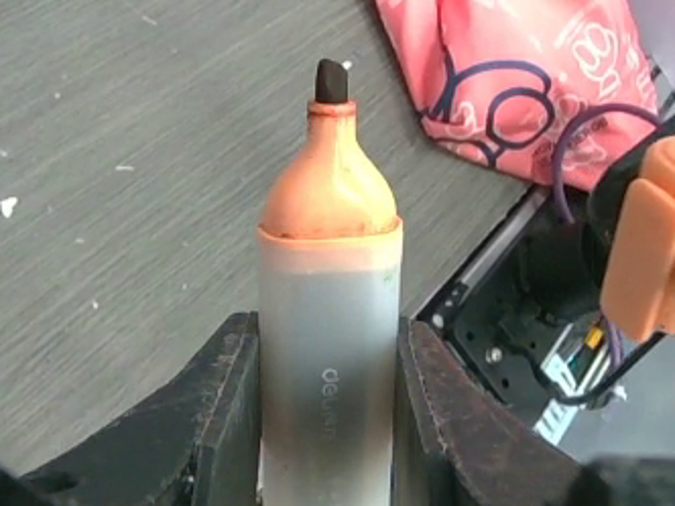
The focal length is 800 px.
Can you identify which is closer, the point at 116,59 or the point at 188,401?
the point at 188,401

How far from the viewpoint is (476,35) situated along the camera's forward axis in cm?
52.6

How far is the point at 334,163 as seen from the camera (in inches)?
4.73

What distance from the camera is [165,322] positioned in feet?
1.353

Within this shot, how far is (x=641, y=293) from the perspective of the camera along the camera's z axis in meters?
0.167

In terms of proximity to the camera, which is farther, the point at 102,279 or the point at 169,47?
the point at 169,47

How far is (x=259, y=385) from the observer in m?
0.133

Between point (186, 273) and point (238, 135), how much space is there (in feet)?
0.308

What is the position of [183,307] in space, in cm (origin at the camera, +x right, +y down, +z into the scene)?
(-8.1, 2.9, 42.1)

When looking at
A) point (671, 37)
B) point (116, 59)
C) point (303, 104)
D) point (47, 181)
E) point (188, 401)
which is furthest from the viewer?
point (671, 37)

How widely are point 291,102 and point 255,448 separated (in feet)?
1.293

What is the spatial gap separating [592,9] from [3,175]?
43.2cm

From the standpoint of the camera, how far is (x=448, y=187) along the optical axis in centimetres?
55.8

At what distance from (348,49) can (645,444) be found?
363 mm

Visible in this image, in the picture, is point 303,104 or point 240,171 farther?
point 303,104

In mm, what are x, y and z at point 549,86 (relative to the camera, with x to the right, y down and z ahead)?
(145, -114, 545)

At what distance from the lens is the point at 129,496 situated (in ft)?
0.223

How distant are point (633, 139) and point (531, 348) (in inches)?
7.22

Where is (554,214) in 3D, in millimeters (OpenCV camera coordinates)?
(162, -29, 599)

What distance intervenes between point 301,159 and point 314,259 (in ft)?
0.050

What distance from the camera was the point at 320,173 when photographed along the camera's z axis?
0.120m

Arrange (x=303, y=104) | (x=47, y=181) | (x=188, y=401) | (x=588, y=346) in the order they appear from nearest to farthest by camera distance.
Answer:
(x=188, y=401) → (x=47, y=181) → (x=303, y=104) → (x=588, y=346)

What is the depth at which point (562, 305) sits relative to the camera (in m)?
0.540
